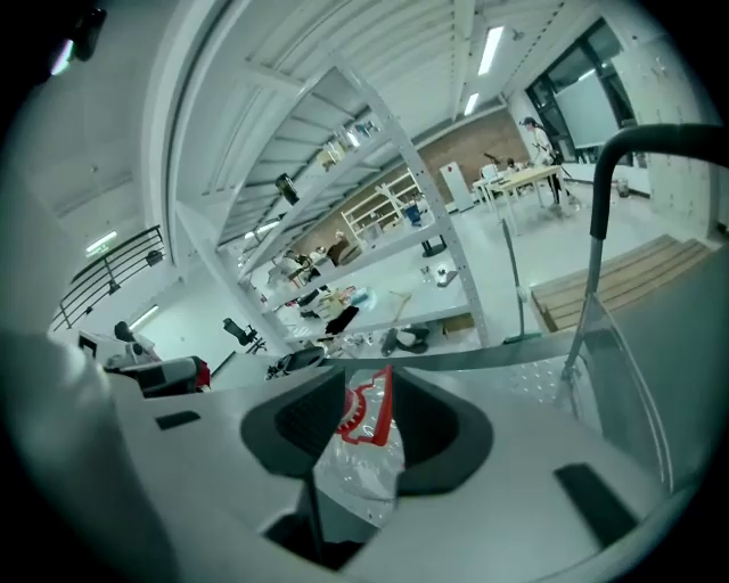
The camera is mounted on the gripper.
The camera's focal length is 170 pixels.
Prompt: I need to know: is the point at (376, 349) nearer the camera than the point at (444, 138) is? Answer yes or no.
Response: Yes

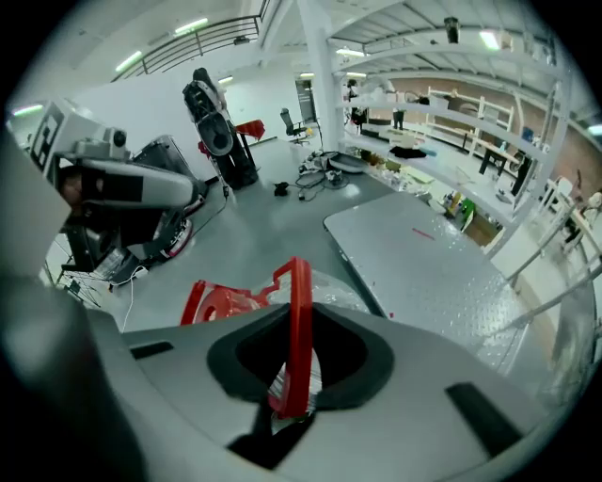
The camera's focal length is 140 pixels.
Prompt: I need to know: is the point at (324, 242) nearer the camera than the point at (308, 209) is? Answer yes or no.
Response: Yes

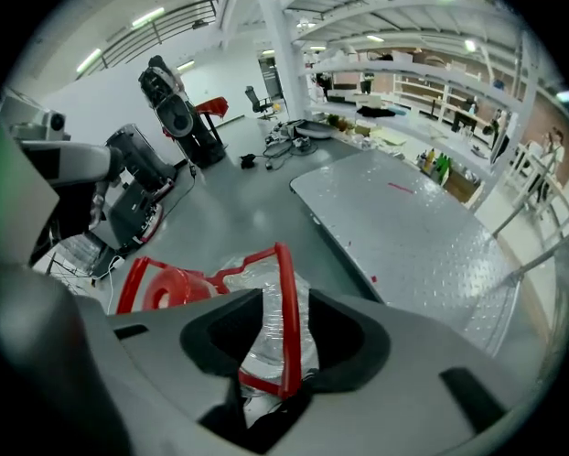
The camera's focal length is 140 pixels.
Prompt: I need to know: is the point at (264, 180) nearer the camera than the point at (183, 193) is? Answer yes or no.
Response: Yes

